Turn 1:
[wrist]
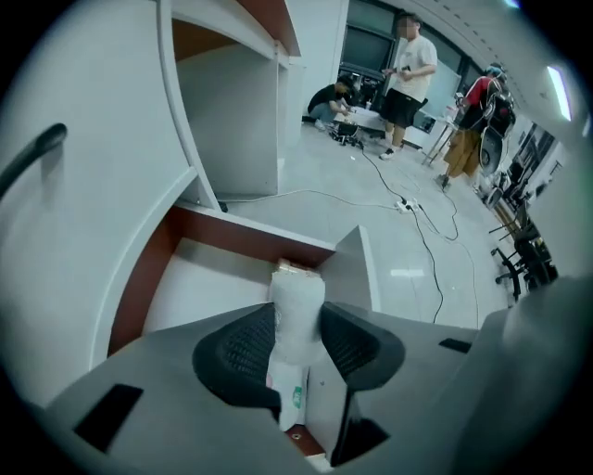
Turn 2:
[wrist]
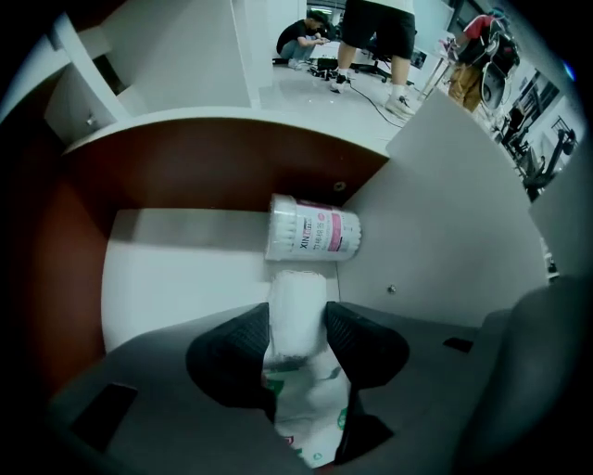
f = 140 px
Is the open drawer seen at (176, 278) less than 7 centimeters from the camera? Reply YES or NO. NO.
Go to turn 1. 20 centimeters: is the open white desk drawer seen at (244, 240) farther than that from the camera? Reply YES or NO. YES.
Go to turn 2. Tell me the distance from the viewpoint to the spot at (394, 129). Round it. It's about 74 centimeters away.
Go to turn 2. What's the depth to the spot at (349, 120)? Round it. Close to 74 centimeters.
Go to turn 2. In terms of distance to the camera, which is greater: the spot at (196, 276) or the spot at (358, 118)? The spot at (358, 118) lies farther out.
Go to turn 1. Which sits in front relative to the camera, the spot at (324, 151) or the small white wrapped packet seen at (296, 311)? Looks like the small white wrapped packet seen at (296, 311).
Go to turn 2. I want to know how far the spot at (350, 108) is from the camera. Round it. Depth: 81 centimeters.
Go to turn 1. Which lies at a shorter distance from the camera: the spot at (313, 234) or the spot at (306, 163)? Should be the spot at (313, 234).
